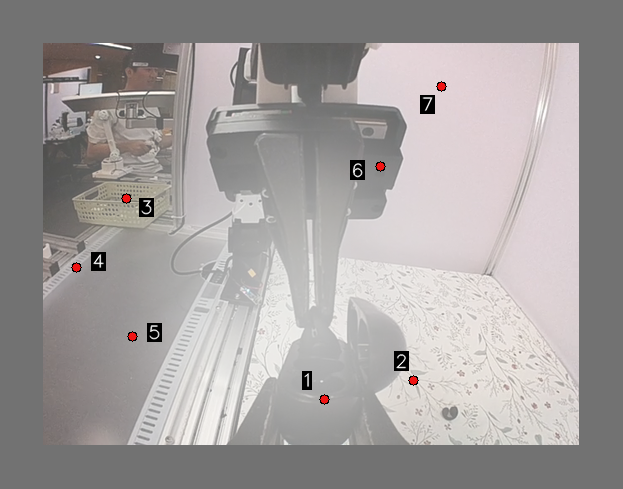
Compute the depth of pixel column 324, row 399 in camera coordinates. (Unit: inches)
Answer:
2.7 inches, roughly.
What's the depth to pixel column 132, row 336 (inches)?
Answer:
Roughly 15.9 inches from the viewpoint.
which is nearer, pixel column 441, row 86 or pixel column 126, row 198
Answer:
Pixel column 441, row 86 is nearer the lens.
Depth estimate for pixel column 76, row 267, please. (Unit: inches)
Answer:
Approximately 20.6 inches.
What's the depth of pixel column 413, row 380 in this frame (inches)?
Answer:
16.6 inches or so.
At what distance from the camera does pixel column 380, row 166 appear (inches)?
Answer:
Looks like 5.8 inches.
